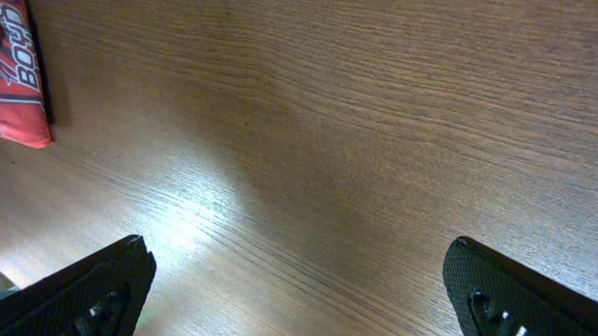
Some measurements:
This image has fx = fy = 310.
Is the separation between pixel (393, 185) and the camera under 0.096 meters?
No

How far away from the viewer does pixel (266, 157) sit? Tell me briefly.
Around 0.284 meters.

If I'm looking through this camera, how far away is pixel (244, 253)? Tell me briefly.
Maybe 0.327 meters.

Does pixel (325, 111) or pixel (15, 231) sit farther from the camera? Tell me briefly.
Pixel (15, 231) sits farther back.

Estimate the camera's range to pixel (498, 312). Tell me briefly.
Roughly 0.074 meters.

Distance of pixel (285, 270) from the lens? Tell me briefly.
Around 0.306 meters.

